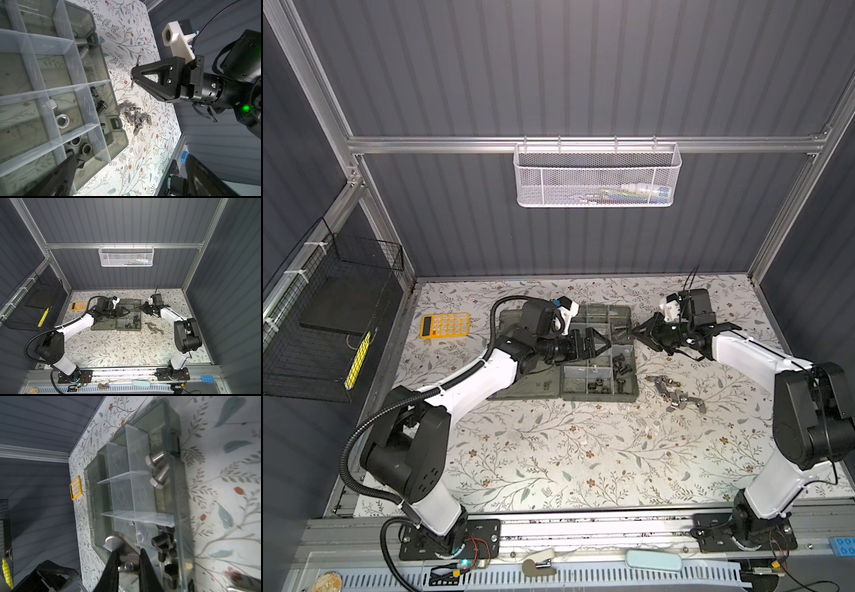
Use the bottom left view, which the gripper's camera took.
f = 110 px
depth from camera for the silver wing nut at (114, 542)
Approximately 8.0 centimeters.

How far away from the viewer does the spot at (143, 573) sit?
It's 6.9 centimeters away.

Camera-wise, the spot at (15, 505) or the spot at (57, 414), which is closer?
The spot at (57, 414) is nearer the lens.

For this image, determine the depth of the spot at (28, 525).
Approximately 58.6 centimeters.

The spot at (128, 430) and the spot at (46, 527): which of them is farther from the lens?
My answer is the spot at (46, 527).

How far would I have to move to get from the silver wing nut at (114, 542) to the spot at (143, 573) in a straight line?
roughly 2.7 centimeters

